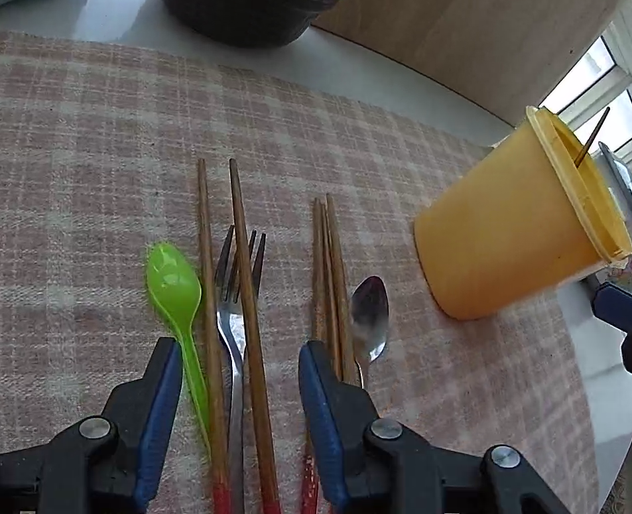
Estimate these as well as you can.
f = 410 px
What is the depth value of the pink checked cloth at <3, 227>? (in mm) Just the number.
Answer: 145
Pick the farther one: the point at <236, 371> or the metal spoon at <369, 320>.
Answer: metal spoon at <369, 320>
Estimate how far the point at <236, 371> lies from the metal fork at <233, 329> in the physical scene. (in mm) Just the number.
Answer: 21
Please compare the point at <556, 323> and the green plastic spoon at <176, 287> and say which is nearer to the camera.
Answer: green plastic spoon at <176, 287>
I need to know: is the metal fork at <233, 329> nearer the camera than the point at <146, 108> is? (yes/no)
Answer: Yes
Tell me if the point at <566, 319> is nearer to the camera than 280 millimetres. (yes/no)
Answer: No
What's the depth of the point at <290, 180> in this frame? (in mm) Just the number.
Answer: 267
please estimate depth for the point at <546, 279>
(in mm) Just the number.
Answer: 240
